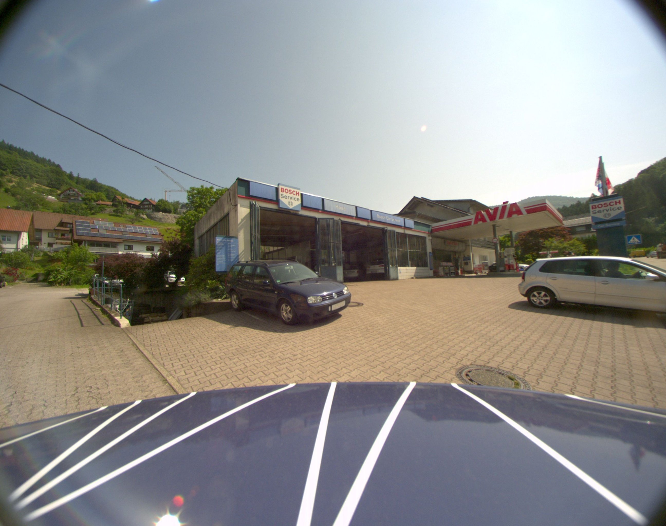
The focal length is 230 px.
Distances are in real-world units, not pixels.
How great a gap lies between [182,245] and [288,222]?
24.1 ft

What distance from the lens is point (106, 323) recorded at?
6.80m

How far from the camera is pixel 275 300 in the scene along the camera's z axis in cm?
551

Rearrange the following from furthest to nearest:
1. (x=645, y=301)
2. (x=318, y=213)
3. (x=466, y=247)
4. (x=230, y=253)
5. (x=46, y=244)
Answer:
1. (x=46, y=244)
2. (x=466, y=247)
3. (x=318, y=213)
4. (x=230, y=253)
5. (x=645, y=301)

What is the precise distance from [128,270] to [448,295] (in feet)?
60.9

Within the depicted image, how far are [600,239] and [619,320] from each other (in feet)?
35.8

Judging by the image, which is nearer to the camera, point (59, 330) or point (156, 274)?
point (59, 330)

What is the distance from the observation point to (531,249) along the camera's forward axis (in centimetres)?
4208

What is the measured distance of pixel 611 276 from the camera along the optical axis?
619 cm

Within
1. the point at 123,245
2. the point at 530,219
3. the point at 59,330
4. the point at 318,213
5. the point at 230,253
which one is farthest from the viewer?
the point at 123,245

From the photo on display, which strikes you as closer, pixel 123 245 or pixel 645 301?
pixel 645 301

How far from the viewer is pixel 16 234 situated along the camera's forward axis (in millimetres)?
44613

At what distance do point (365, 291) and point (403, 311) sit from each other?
13.4ft

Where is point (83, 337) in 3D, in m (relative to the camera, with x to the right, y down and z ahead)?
(-5.97, 1.72, 5.57)

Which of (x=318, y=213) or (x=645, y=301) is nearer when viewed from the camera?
(x=645, y=301)

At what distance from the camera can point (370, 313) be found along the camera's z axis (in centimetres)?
665

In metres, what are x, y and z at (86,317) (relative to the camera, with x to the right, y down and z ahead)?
(-8.35, 1.75, 7.89)

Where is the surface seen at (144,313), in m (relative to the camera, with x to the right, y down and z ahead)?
(-11.75, 3.00, 14.47)

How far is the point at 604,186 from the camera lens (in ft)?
45.9

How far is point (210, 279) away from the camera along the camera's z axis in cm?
976

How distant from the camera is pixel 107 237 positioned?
165 ft

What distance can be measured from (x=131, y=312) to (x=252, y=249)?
7072mm

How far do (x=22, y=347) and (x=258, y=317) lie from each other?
480 centimetres
